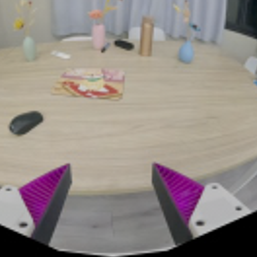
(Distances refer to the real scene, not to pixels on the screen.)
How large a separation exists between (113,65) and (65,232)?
1033 mm

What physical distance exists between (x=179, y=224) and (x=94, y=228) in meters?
1.063

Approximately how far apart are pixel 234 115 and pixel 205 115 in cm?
14.2

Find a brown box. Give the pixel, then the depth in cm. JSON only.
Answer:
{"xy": [144, 36], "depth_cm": 76.3}

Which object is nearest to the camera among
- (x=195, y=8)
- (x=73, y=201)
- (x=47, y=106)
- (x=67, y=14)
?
(x=47, y=106)

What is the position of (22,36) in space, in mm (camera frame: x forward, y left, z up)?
(1173, 976, 825)

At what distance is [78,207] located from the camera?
1026mm

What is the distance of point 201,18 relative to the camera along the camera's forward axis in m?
1.357

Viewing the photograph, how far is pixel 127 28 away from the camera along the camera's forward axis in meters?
1.338

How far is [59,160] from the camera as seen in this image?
36.9 cm

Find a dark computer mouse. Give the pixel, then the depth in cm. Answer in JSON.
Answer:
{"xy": [26, 123], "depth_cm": 40.1}

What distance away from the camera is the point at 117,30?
1.282 metres

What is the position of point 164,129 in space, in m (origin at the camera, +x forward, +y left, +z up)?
(0.477, -0.102, -0.004)

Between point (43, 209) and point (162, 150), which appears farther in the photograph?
point (162, 150)

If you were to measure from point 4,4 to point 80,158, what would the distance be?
1.582 metres

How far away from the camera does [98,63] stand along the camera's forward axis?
2.438 ft

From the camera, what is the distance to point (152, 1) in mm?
1169

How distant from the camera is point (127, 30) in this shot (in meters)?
1.357

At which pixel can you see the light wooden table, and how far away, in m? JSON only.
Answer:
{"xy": [109, 139], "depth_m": 0.433}
